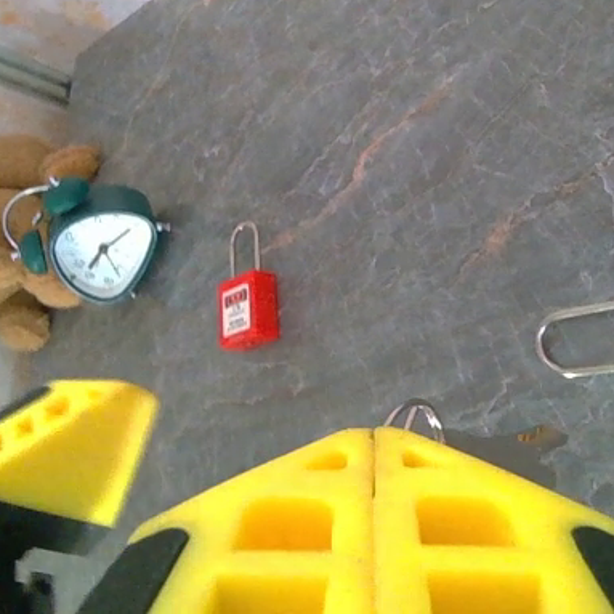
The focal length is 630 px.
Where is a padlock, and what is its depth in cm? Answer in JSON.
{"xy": [247, 297], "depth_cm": 40.9}
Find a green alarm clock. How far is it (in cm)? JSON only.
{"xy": [105, 233], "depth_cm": 49.3}
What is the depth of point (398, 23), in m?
0.41
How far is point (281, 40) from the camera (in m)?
0.49
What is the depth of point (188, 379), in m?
0.46
